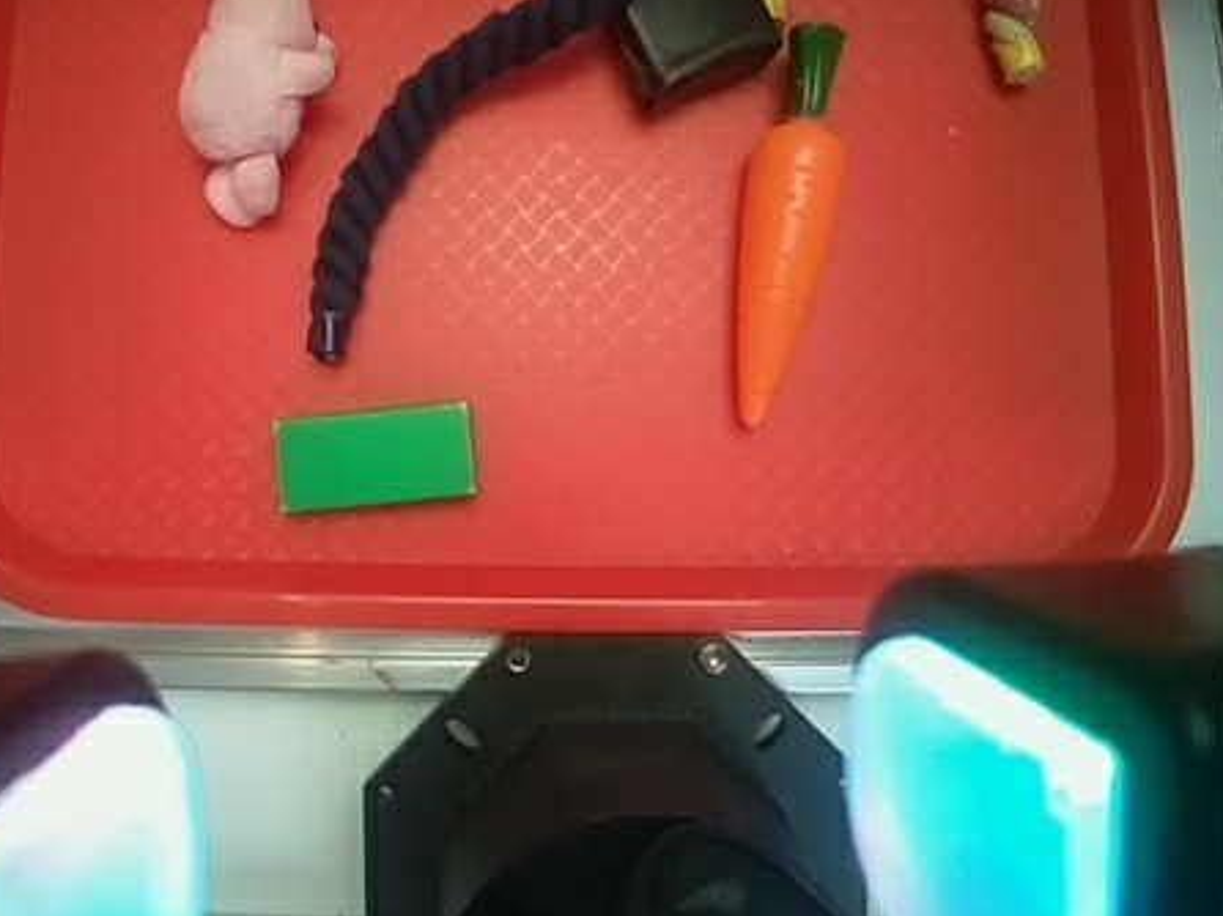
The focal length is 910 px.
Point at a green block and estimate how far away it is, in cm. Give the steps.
Location: (377, 459)
Opposite edges: (279, 467), (473, 450)
Apparent size = sqrt((473 - 279)^2 + (467 - 450)^2) = 195 px
Real size: about 5.9 cm
Distance from the camera = focal length * real size / apparent size = 910 * 5.9 / 195 = 27.5 cm
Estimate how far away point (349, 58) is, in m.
0.291
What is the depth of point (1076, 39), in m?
0.296
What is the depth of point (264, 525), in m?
0.280
